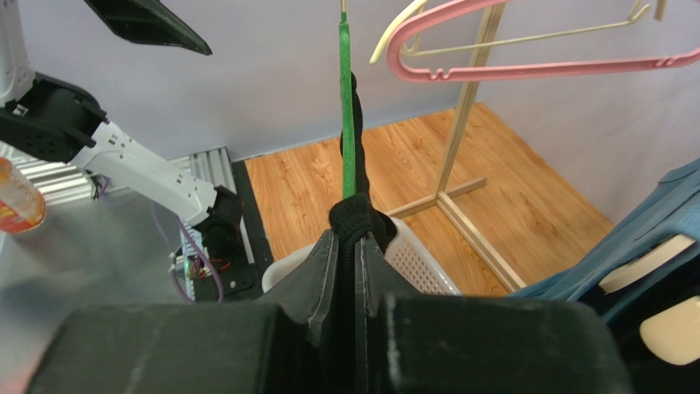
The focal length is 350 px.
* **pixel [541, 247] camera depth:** 72.1 cm.
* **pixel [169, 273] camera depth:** 67.3 cm.
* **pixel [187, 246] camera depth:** 70.7 cm.
